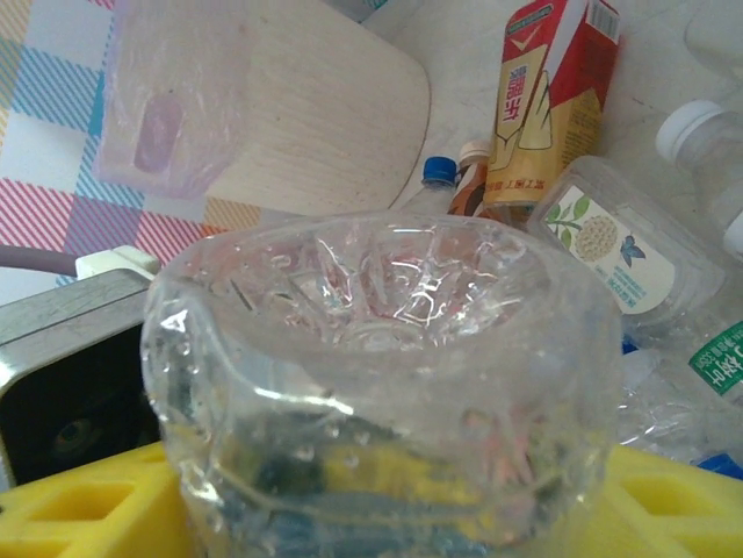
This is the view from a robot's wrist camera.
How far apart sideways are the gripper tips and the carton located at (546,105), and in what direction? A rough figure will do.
right: 11 cm

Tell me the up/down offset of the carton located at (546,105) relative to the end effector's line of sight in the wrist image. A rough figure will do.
up: 5 cm

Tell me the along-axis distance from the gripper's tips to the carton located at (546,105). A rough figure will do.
~24 cm

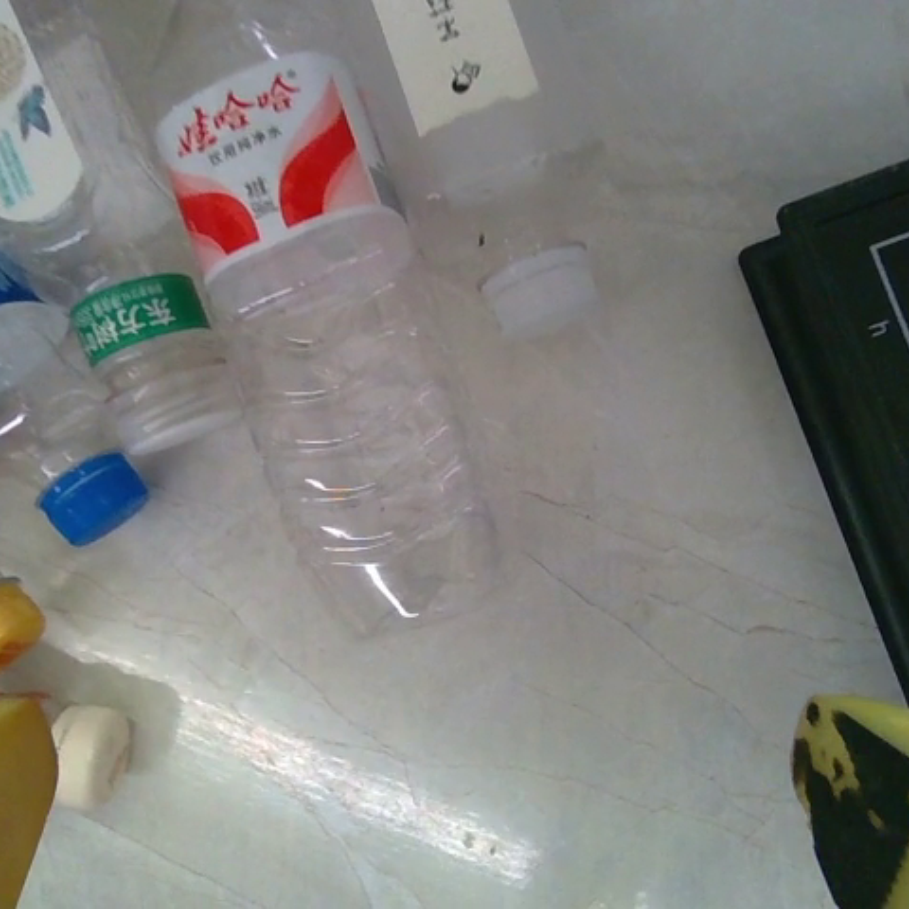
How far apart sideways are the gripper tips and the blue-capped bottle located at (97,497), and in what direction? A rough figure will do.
left: 10 cm

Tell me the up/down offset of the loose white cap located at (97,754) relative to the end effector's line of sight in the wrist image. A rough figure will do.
down: 12 cm

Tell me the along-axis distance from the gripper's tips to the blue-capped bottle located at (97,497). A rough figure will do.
~14 cm

